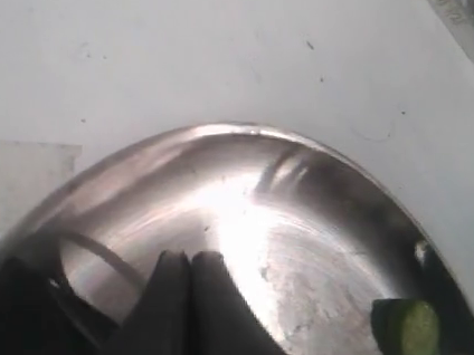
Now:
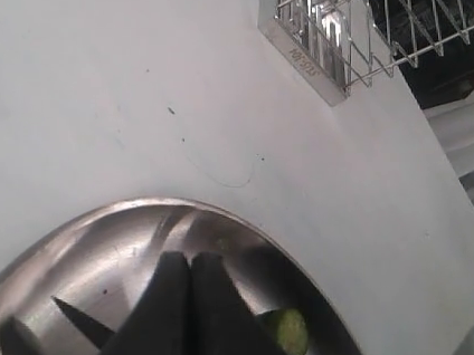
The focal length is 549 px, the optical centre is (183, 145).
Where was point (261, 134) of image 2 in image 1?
[401, 84]
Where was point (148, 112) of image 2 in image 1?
[286, 43]
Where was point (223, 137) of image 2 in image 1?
[362, 83]
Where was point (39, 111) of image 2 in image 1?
[174, 26]
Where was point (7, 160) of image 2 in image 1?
[140, 78]
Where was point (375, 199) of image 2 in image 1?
out of view
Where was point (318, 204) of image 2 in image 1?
[458, 172]
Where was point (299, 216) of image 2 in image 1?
[439, 182]
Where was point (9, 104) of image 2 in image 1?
[144, 14]
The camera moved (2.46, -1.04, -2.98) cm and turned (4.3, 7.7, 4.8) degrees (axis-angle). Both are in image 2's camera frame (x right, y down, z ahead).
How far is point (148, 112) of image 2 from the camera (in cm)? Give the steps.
In image 1: (286, 43)
Lens distortion: small
Without the rotation = (286, 43) rotated by (-4.3, -7.7, -4.8) degrees = (203, 81)
Shift in x = 203 − 148 = 55 px
Pixels from centre = 203 − 183 = 20 px
Depth = (focal length × move right − pixels from centre × move ahead) / shift = (549 × 2.46 − 20 × (-2.98)) / 55 = (1350.54 − (-59.6)) / 55 = 1410.14 / 55 = 25.6 cm
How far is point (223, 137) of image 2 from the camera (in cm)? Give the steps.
In image 1: (362, 83)
Lens distortion: small
Without the rotation = (362, 83) rotated by (-4.3, -7.7, -4.8) degrees = (279, 115)
Shift in x = 279 − 223 = 56 px
Pixels from centre = 279 − 183 = 96 px
Depth = (focal length × move right − pixels from centre × move ahead) / shift = (549 × 2.46 − 96 × (-2.98)) / 56 = (1350.54 − (-286.08)) / 56 = 1636.62 / 56 = 29.2 cm
